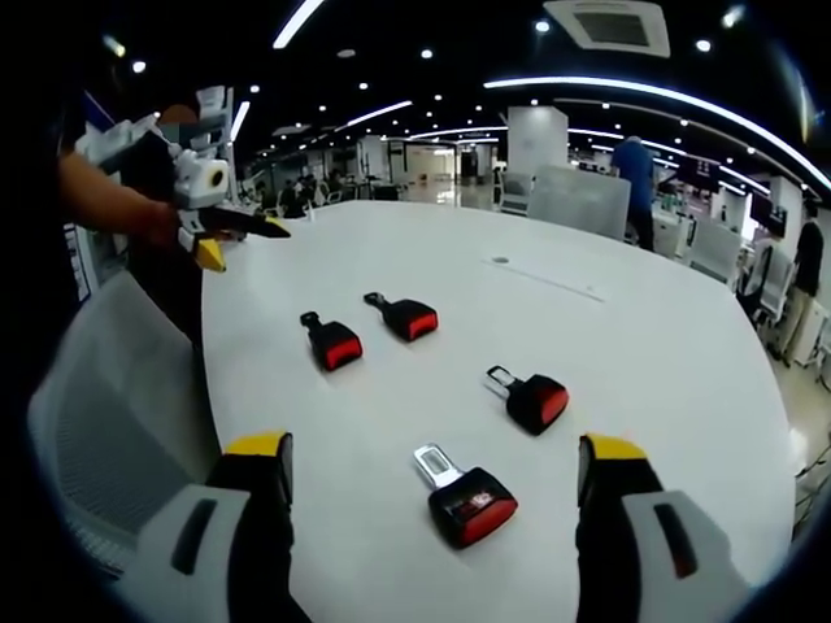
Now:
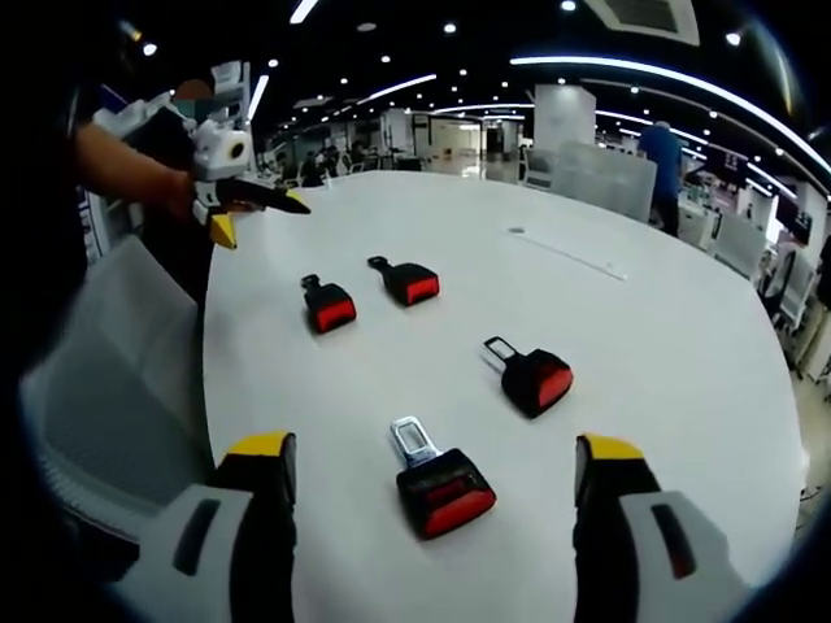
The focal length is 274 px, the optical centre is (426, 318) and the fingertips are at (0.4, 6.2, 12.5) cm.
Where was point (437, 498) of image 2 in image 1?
[468, 511]
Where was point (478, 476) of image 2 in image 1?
[501, 488]
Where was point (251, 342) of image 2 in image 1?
[258, 379]
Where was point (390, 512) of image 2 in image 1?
[422, 528]
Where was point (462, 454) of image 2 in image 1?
[484, 472]
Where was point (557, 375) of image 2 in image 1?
[556, 396]
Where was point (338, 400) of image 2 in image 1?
[357, 434]
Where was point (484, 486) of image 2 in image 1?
[508, 495]
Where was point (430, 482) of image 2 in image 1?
[460, 498]
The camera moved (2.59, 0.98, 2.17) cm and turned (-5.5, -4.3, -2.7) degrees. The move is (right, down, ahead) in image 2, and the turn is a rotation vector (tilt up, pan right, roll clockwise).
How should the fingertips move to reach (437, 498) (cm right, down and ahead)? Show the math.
Same point in image 1: (468, 511)
Lens distortion: too large to triangulate
Estimated depth: about 12.6 cm
Right of the camera: about 0.6 cm
Down from the camera: about 9.8 cm
From the fingertips = (right, down, depth) - fingertips = (0.6, 9.8, 12.6) - (0.4, 6.2, 12.5) = (0.2, 3.6, 0.1) cm
If I closed now, would that point be between the fingertips? no
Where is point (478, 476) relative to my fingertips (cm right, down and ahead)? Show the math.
Same point in image 1: (501, 488)
Lens distortion: too large to triangulate
Estimated depth: about 13.5 cm
Right of the camera: about 3.0 cm
Down from the camera: about 9.0 cm
From the fingertips = (right, down, depth) - fingertips = (3.0, 9.0, 13.5) - (0.4, 6.2, 12.5) = (2.6, 2.8, 1.0) cm
If I closed now, would that point be between the fingertips? no
